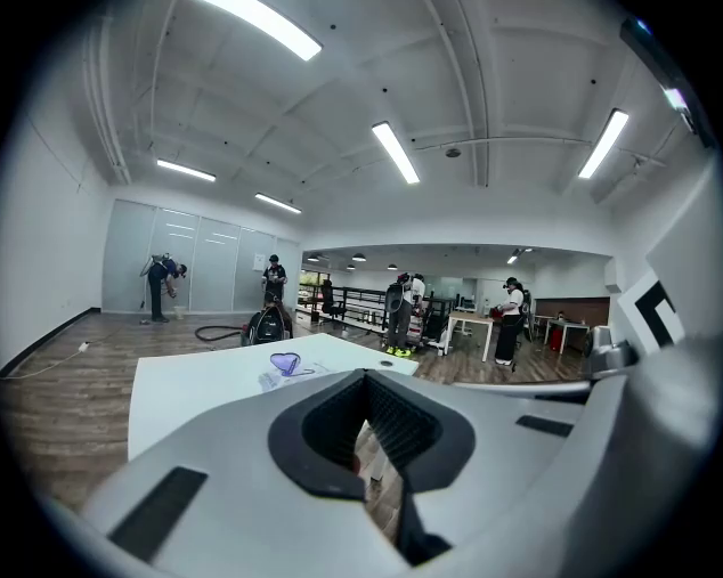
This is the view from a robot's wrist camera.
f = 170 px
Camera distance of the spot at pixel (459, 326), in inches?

~196.9 in.

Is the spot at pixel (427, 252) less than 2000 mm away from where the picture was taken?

No.

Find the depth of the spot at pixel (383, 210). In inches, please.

~142.3 in.

